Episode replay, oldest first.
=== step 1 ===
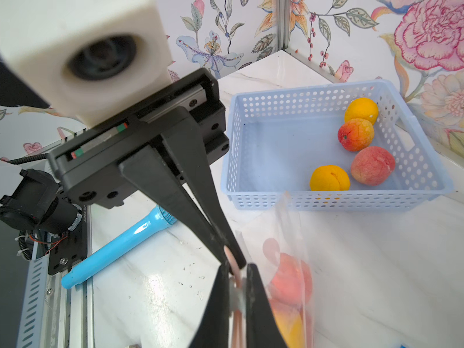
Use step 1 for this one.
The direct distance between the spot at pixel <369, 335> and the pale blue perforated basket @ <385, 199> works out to 7.1 inches.
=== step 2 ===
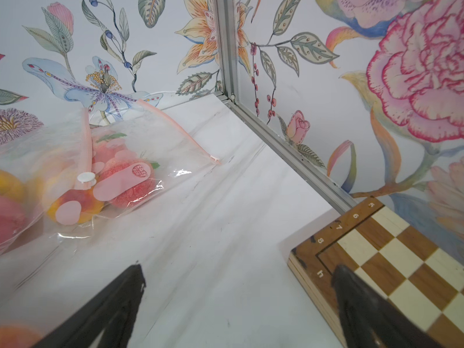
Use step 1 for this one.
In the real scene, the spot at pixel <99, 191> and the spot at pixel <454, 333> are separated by 16.8 inches, point to point.
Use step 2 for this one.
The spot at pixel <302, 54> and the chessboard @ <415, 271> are 11.8 inches apart.
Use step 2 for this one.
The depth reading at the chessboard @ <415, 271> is 6.6 inches.
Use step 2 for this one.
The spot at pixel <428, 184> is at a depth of 8.5 inches.
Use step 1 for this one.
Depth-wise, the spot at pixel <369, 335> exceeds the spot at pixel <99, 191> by 6.5 inches.
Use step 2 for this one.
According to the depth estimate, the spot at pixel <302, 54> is 12.2 inches from the camera.
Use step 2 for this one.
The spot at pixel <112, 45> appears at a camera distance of 15.5 inches.
